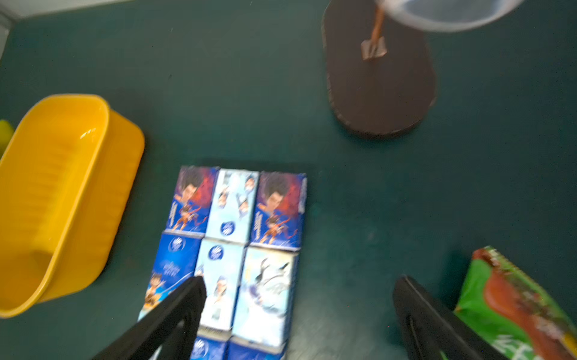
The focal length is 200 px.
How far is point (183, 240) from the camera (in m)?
0.23
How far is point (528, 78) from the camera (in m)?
0.23
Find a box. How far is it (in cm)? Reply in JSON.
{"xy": [56, 193], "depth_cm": 31.1}
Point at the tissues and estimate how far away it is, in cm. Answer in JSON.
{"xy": [237, 236], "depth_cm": 22.6}
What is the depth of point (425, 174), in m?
0.23
